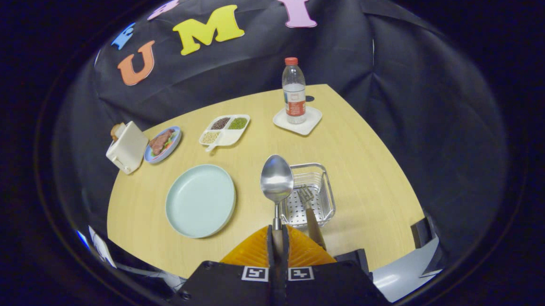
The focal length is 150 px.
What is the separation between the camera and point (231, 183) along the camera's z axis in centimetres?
32.1

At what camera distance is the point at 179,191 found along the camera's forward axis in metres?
0.344

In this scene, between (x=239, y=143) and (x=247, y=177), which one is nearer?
(x=247, y=177)

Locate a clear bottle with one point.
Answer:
(294, 91)

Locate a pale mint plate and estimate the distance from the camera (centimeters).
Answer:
(201, 200), 32.5 centimeters

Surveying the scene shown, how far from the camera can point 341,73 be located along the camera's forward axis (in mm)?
713

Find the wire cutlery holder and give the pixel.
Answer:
(293, 212)

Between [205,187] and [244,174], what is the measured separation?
107 millimetres

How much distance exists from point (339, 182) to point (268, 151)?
0.202 meters

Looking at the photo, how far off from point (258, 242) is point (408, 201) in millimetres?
342

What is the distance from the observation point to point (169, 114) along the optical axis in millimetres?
785

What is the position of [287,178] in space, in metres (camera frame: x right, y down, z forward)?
(0.015, 0.031, 0.159)

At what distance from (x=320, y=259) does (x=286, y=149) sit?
0.339m

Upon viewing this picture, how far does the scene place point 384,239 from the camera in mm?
184

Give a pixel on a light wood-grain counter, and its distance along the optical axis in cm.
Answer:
(363, 166), 31.4 cm

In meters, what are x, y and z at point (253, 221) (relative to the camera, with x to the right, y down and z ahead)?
(-0.040, 0.156, 0.276)

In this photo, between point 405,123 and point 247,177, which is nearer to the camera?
point 247,177

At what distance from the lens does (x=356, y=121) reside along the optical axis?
0.433 meters

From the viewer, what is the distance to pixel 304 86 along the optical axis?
368 millimetres

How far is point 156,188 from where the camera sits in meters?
0.380

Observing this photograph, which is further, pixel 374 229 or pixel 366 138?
pixel 366 138

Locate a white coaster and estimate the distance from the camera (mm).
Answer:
[304, 127], 438 mm
